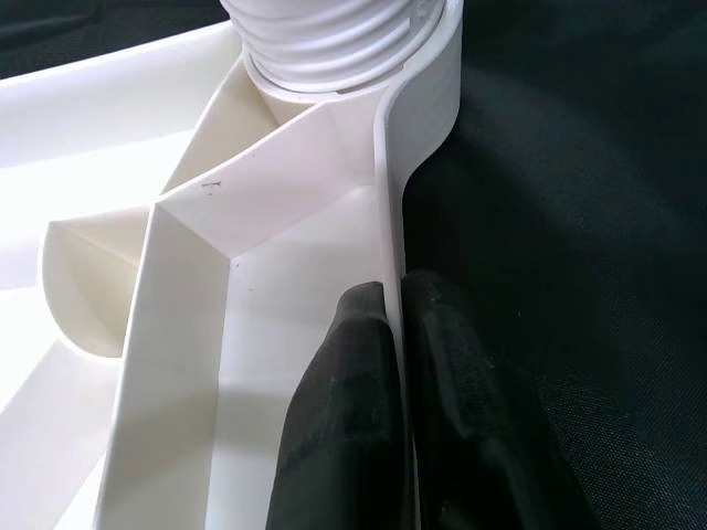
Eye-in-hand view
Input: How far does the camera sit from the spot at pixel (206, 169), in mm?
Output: Looks like 145 millimetres.
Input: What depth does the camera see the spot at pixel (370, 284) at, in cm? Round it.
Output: 8 centimetres or so.
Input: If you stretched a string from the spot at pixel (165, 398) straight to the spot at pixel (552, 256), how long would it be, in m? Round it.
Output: Estimated: 0.11 metres.
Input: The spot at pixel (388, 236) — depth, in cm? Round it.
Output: The camera is 9 centimetres from the spot at pixel (388, 236).
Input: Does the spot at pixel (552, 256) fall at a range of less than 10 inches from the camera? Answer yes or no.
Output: Yes.
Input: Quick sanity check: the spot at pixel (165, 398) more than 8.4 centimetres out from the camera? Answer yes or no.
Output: Yes.
